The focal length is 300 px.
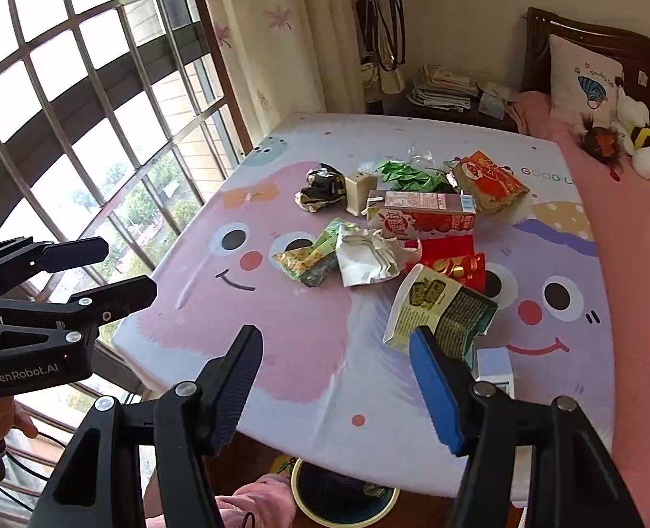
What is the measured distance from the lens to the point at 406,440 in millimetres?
239

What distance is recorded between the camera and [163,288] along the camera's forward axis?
413 millimetres

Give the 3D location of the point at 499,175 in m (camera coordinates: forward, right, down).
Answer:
(0.408, 0.281, -0.141)

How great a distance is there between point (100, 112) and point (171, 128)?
212mm

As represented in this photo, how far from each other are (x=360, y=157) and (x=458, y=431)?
1.721ft

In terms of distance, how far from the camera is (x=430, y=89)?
0.989 metres

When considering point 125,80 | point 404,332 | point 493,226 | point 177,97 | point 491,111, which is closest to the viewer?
point 404,332

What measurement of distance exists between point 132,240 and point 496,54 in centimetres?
158.4

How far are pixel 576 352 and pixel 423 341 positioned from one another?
0.971 feet

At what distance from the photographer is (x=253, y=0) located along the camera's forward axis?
442 millimetres

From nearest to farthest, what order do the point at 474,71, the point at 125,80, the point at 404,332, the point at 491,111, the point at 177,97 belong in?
the point at 404,332, the point at 125,80, the point at 177,97, the point at 491,111, the point at 474,71

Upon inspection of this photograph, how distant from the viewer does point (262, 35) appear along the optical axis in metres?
0.523

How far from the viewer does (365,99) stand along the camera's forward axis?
1029 mm

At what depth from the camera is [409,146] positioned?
52.9 cm

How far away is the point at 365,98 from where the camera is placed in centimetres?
102.5

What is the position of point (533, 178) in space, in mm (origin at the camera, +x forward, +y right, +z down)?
(420, 369, -148)

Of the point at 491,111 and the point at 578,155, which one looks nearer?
the point at 578,155

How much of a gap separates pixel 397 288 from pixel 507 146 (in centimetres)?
41.3

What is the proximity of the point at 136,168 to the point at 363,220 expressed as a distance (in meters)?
0.529

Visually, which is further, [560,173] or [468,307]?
[560,173]

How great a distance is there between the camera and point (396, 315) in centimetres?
28.4

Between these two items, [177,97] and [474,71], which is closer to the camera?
[177,97]

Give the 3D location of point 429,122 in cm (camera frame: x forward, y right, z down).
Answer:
(58.2, 23.0, -31.3)
